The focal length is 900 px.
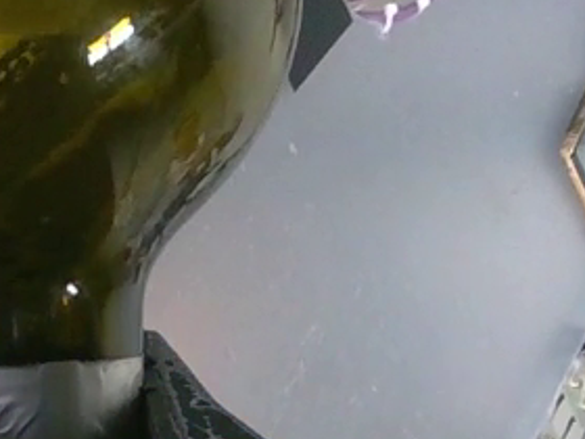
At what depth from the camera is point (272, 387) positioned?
1.703 ft

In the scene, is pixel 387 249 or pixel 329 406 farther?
pixel 387 249

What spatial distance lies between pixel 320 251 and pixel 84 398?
0.445 meters

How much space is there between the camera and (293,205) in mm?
523

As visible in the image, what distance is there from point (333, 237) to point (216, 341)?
4.22 inches

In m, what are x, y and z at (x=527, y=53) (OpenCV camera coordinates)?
(0.163, -0.119, 0.706)

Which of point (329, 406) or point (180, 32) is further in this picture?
point (329, 406)

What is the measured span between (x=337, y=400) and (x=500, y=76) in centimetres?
26.5

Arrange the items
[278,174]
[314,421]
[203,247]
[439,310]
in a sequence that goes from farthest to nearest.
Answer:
1. [439,310]
2. [314,421]
3. [278,174]
4. [203,247]

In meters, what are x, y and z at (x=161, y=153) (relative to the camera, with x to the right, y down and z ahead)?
(-0.015, -0.007, 0.101)

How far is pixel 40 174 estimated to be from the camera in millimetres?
93

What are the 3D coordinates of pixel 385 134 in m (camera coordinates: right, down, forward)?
(0.054, -0.052, 0.584)

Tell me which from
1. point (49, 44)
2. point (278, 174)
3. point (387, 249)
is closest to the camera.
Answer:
point (49, 44)

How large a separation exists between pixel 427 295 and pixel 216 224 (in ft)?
0.665

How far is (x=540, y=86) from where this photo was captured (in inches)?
28.43

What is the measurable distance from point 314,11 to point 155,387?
43.8 cm

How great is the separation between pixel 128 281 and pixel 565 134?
27.05 inches

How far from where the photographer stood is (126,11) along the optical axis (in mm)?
92

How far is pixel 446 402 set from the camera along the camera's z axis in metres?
0.654

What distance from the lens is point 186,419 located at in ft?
0.327

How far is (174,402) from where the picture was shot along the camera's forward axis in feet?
0.342

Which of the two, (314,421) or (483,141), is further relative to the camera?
(483,141)

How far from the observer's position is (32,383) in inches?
3.87
